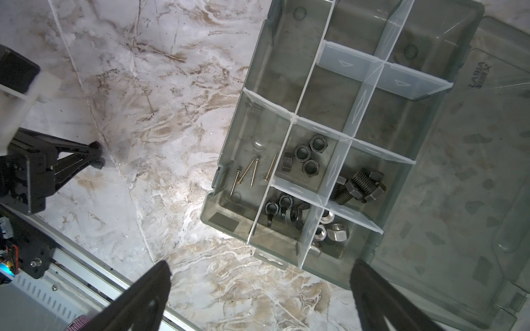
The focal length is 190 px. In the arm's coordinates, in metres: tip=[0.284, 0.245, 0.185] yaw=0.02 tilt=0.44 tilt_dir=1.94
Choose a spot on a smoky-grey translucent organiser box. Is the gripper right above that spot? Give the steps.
Smoky-grey translucent organiser box: at (335, 82)
Spot straight below the gripper: (278, 197)
Offset right in the image: about 0.073 m
Offset up in the image: about 0.141 m
Image right, in the arm's axes = (cos(yaw), sin(yaw)) = (cos(0.02), sin(0.02)) = (1.000, 0.020)
Image up, in the arm's axes = (-sin(yaw), cos(yaw)) = (-0.020, 1.000)
Move = offset right * image right + offset up * image up = 0.073 * (1.000, 0.020) + 0.141 * (-0.020, 1.000) = (0.070, 0.142) m
New position = tip + move = (0.284, 0.245) + (0.070, 0.142) = (0.354, 0.387) m
Length of the move = sqrt(0.070^2 + 0.142^2) = 0.158 m
Lined up (within 0.02 m)? 0.158 >= 0.02, so no
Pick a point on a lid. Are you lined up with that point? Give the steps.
Lid: at (453, 250)
Spot straight below the gripper: (278, 197)
Offset right in the image: about 0.222 m
Offset up in the image: about -0.060 m
Image right, in the arm's axes = (cos(yaw), sin(yaw)) = (cos(0.02), sin(0.02)) = (1.000, 0.020)
Image up, in the arm's axes = (-sin(yaw), cos(yaw)) = (-0.020, 1.000)
Move = offset right * image right + offset up * image up = 0.222 * (1.000, 0.020) + (-0.060) * (-0.020, 1.000) = (0.223, -0.056) m
New position = tip + move = (0.284, 0.245) + (0.223, -0.056) = (0.507, 0.189) m
Length of the move = sqrt(0.223^2 + (-0.056)^2) = 0.230 m
Lined up (within 0.02 m)? 0.230 >= 0.02, so no
